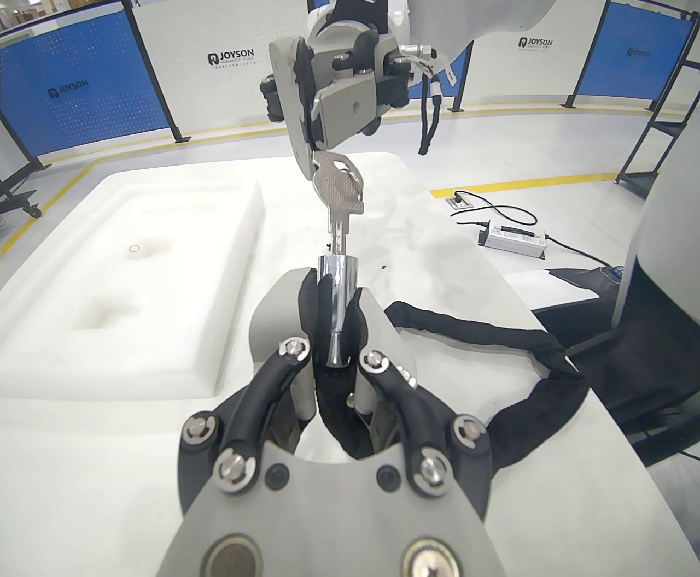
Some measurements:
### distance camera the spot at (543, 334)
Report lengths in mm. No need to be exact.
213 millimetres.

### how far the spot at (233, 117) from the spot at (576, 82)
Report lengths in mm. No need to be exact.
3933 millimetres.

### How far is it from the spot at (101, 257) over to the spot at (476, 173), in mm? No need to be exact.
2145 millimetres.

